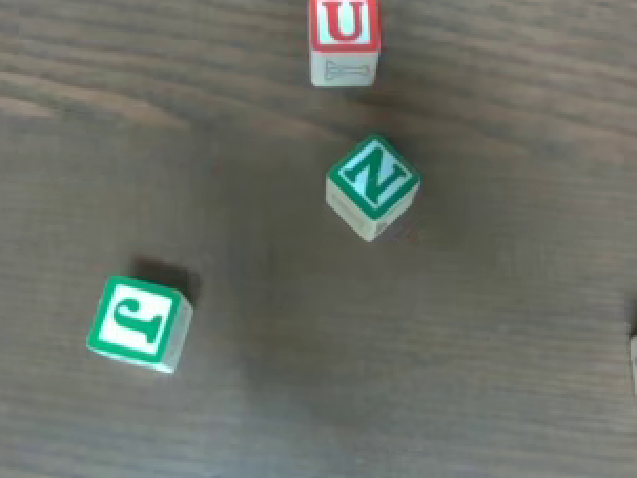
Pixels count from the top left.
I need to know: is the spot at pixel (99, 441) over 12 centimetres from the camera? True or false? true
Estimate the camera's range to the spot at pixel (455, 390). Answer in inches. roughly 11.5 inches
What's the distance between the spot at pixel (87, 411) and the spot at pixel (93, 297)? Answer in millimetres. roughly 49 millimetres
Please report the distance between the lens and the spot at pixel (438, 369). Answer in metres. roughly 0.294 metres
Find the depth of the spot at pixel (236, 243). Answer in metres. roughly 0.310 metres
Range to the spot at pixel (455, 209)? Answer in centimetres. roughly 31.5 centimetres
